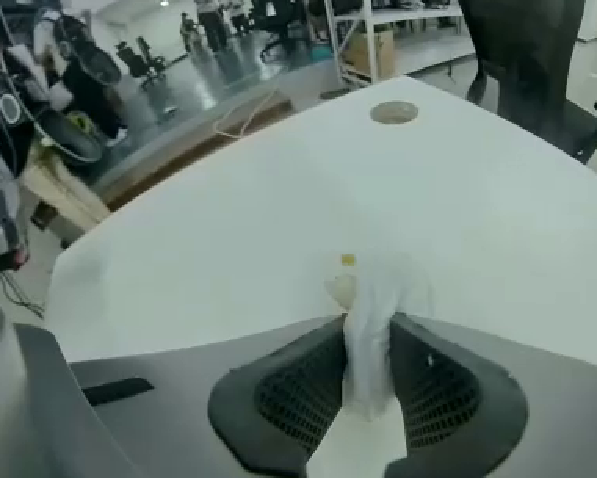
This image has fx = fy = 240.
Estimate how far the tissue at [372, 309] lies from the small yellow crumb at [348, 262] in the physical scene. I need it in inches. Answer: 2.4
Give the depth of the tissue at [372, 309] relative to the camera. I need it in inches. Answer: 4.0
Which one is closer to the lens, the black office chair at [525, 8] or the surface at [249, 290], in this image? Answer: surface at [249, 290]
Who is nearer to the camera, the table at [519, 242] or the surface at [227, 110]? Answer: table at [519, 242]
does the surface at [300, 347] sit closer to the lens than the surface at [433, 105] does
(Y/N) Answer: Y.
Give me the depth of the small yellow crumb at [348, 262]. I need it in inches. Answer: 6.3
